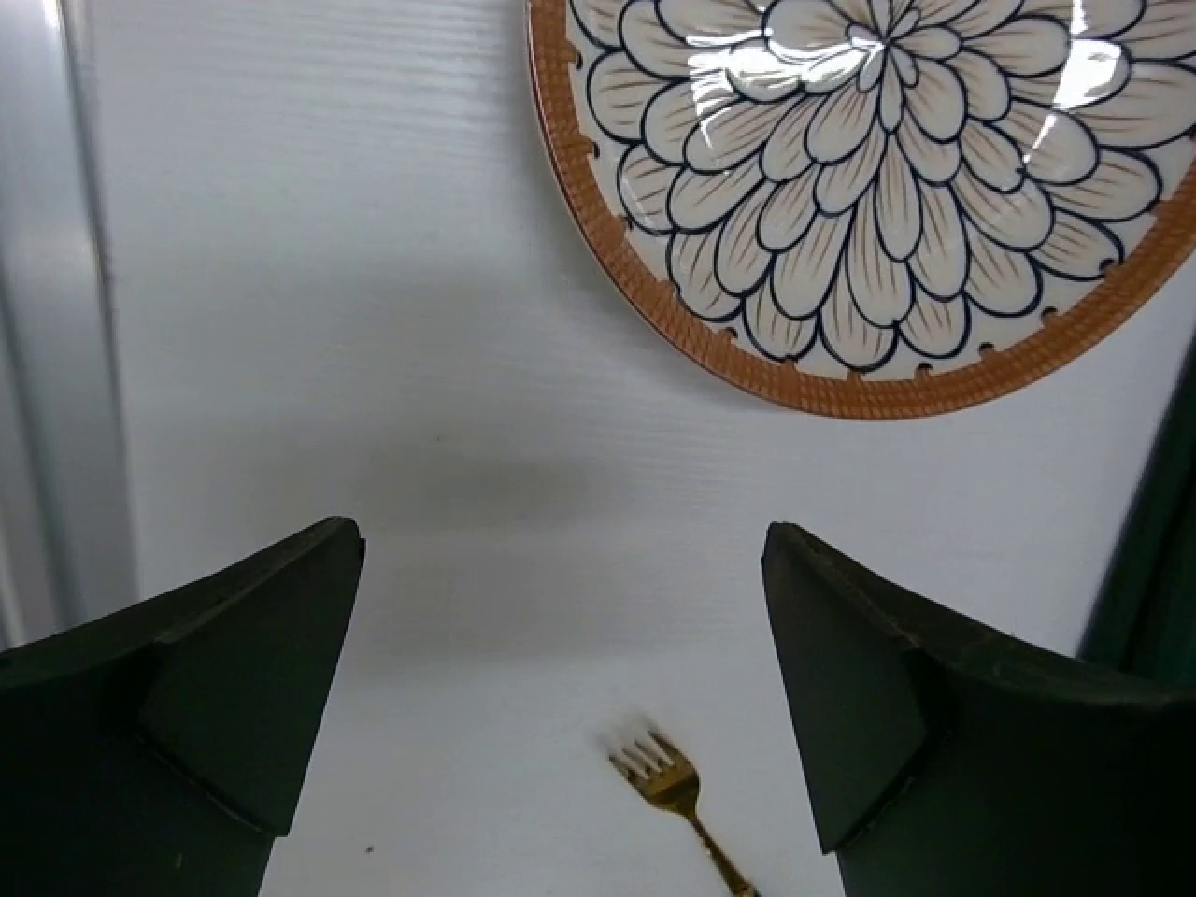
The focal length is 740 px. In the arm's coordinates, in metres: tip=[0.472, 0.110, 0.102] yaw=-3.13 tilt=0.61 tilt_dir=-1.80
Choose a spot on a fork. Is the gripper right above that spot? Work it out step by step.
Fork: at (654, 765)
Where the gripper would land: (522, 427)
Offset right in the picture ≈ 0.048 m
Offset up in the picture ≈ -0.140 m
Picture right, in the arm's axes = (cos(yaw), sin(yaw)) = (cos(-3.13), sin(-3.13)) = (-1.000, -0.012)
Picture up, in the arm's axes = (-sin(yaw), cos(yaw)) = (0.012, -1.000)
Move = offset right × picture right + offset up × picture up = 0.048 × (-1.000, -0.012) + (-0.140) × (0.012, -1.000) = (-0.050, 0.139) m
New position = tip + move = (0.472, 0.110) + (-0.050, 0.139) = (0.422, 0.249) m
Length of the move = √((-0.050)² + 0.139²) = 0.148 m
Lined up (within 0.02 m)? 0.148 ≥ 0.02, so no
